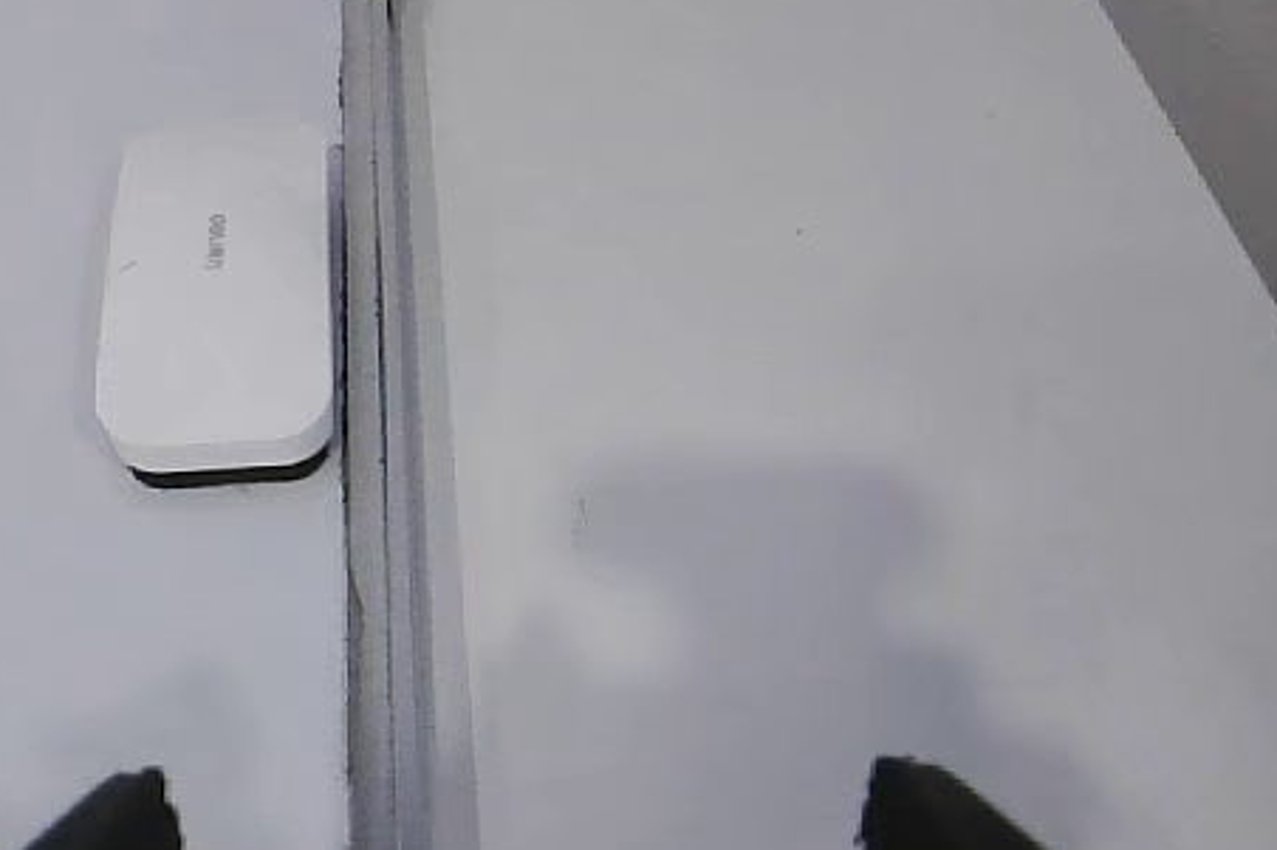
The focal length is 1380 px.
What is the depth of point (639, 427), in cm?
36.8
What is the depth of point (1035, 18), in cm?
48.2
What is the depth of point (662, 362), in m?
0.382
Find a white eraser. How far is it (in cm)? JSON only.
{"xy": [216, 326], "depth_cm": 37.3}
